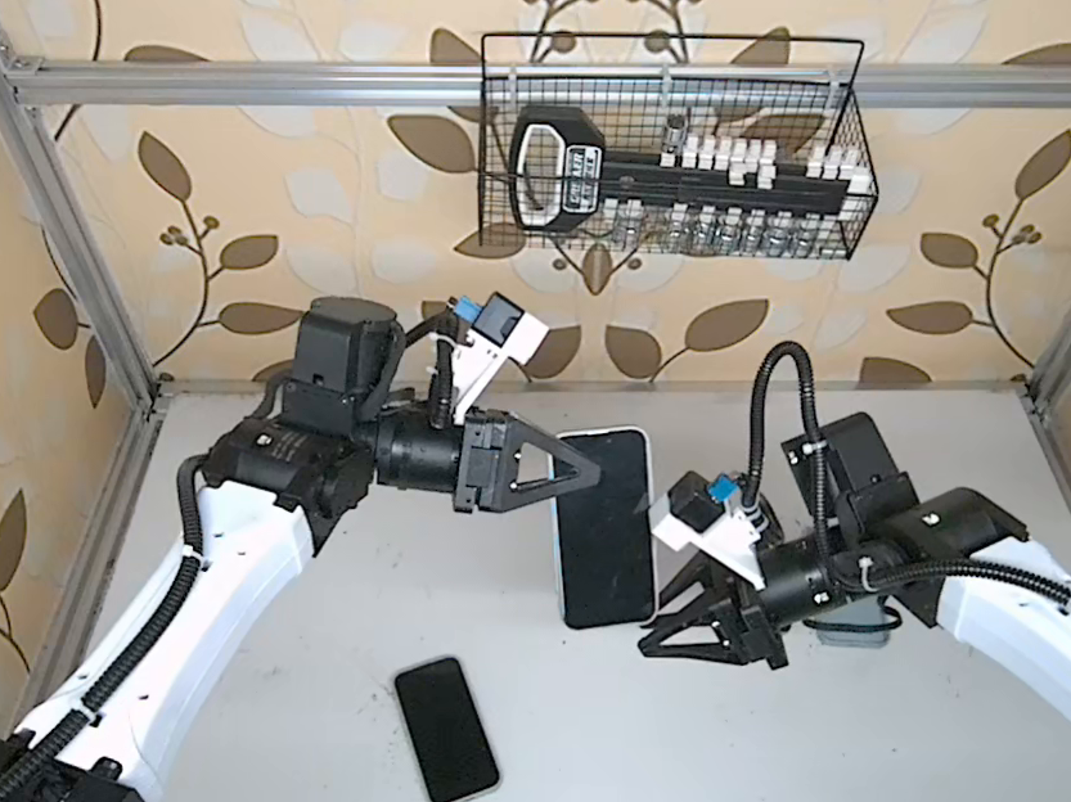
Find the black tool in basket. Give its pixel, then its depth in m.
(563, 171), 0.848 m
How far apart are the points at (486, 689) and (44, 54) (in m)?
0.76
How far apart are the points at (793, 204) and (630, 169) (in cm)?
15.3
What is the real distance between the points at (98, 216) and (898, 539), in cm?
93.3
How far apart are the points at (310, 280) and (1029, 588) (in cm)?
86.9
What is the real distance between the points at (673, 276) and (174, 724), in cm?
83.1
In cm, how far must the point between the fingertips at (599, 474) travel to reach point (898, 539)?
20.2
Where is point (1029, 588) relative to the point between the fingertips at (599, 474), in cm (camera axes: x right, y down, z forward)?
23.1, 6.5, -13.9
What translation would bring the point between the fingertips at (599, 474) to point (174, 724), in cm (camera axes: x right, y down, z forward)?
-22.6, 12.7, -19.6
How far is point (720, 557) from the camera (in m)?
0.66
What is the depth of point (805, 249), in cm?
90.2
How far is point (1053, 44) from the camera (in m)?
0.92
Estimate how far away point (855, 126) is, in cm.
88.2
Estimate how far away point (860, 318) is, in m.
1.18
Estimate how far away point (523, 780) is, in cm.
89.6
